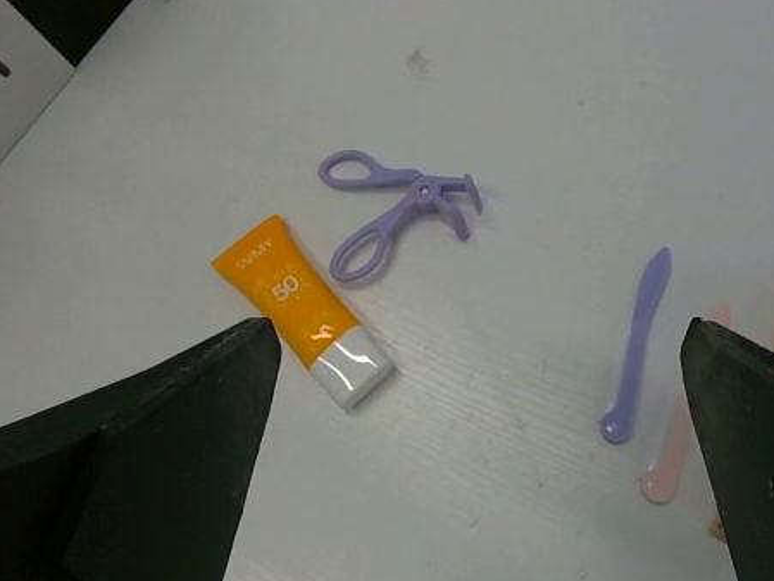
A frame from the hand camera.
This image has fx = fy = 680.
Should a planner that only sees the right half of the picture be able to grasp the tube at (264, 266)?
no
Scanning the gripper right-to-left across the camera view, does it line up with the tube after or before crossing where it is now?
after
